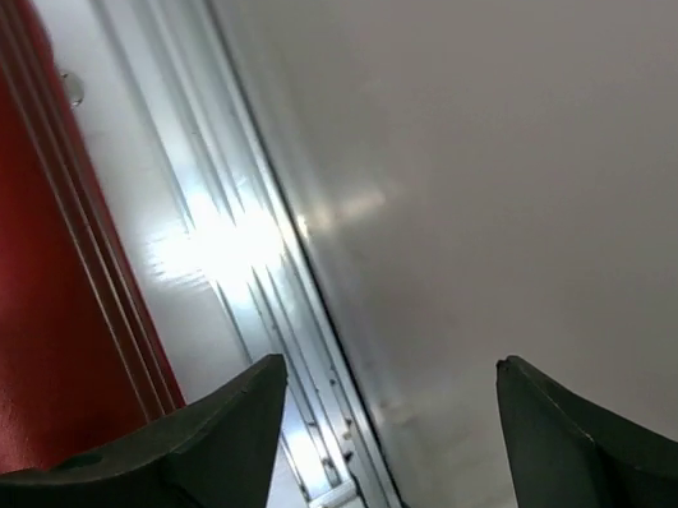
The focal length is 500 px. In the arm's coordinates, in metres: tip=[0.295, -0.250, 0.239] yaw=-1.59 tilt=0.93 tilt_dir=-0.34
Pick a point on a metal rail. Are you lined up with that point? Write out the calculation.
Metal rail: at (257, 313)
Going straight down, the gripper lands at: (260, 324)
Offset right in the image ≈ -0.002 m
Offset up in the image ≈ 0.008 m
Image right, in the arm's axes = (cos(yaw), sin(yaw)) = (cos(-1.59), sin(-1.59)) = (-0.019, -1.000)
Image up, in the arm's axes = (-sin(yaw), cos(yaw)) = (1.000, -0.019)
Move = offset right × image right + offset up × image up = -0.002 × (-0.019, -1.000) + 0.008 × (1.000, -0.019) = (0.008, 0.002) m
Goal = tip + move = (0.295, -0.250) + (0.008, 0.002) = (0.303, -0.248) m
Length of the move = √(0.008² + 0.002²) = 0.008 m
Lined up (within 0.02 m)? 0.008 < 0.02, so yes
